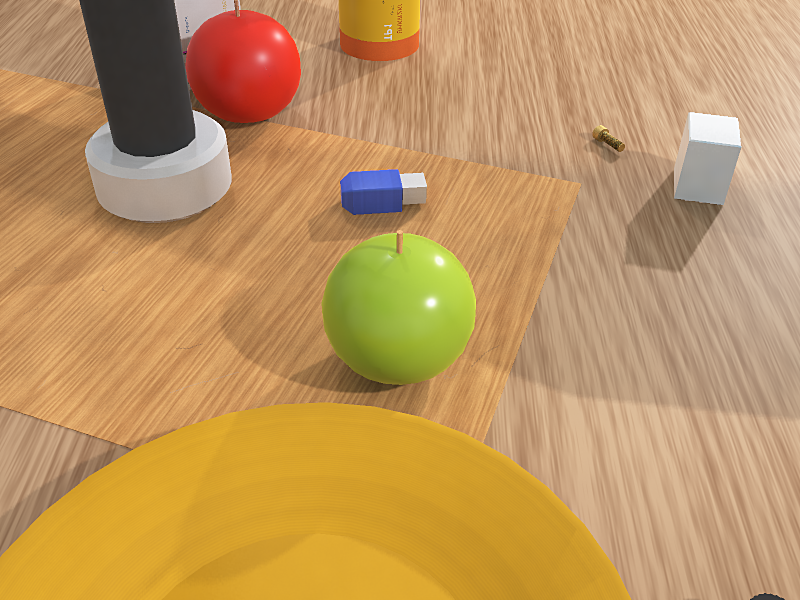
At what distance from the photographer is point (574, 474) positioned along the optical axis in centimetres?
33.9

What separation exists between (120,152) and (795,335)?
14.21 inches

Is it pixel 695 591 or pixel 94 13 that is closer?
pixel 695 591

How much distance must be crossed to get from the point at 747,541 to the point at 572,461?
71 millimetres

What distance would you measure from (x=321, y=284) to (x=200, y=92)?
0.177 meters

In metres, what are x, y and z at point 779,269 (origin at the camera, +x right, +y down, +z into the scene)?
(0.200, -0.016, 0.442)

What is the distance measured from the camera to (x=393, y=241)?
354mm

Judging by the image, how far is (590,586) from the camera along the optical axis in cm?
27.7

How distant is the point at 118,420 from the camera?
358 mm

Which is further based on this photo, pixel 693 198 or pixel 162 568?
pixel 693 198

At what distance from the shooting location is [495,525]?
11.87 inches

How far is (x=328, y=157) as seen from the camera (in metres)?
0.524

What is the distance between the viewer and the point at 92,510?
0.298m

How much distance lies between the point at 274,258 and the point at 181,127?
0.089 m

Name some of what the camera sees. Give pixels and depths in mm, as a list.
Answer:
- plug [381,191]: 467 mm

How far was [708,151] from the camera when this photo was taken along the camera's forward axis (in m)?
0.468

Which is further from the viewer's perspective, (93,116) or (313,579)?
(93,116)

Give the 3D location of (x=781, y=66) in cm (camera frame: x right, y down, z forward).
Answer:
(28.7, -17.6, 63.2)
